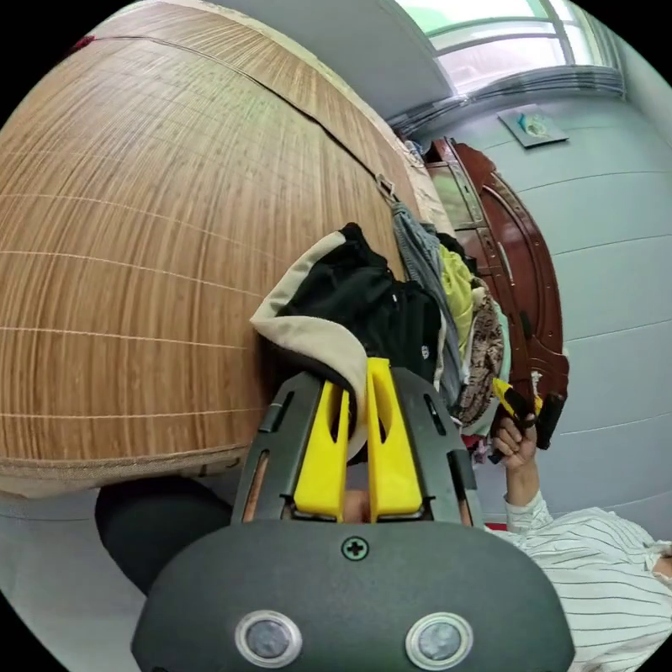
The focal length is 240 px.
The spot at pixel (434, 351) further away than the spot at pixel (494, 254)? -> No
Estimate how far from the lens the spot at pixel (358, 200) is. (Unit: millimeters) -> Approximately 617 mm
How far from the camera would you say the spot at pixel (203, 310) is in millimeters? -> Approximately 242 mm
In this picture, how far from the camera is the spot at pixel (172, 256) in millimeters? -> Approximately 224 mm
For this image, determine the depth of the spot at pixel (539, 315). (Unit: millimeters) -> Approximately 1164 mm
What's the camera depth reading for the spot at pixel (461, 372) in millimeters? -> Approximately 754 mm
